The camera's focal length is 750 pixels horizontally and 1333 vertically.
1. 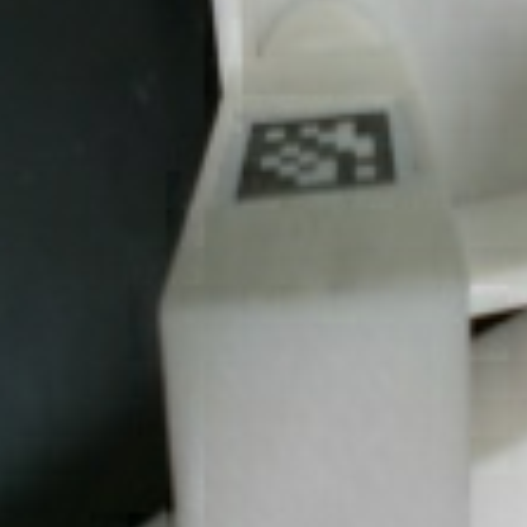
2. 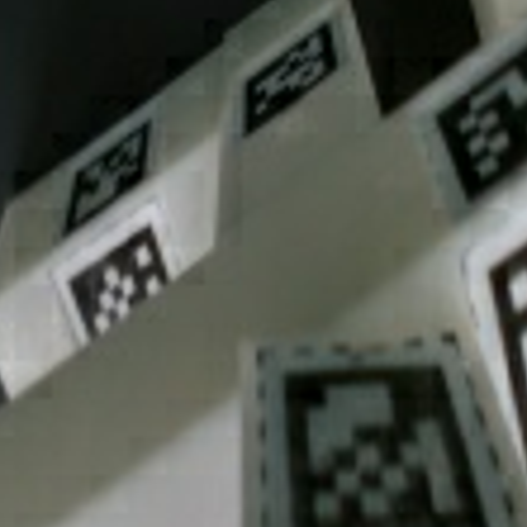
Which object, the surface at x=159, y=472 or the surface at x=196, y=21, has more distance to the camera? surface at x=196, y=21
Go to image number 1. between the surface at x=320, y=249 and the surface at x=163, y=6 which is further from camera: surface at x=163, y=6
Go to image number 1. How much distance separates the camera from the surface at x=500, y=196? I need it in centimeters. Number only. 16.0
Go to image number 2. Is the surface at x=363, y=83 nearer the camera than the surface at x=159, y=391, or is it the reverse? surface at x=159, y=391
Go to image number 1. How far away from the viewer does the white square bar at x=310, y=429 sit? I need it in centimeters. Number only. 7.7
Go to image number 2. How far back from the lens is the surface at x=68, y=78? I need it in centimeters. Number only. 19.4
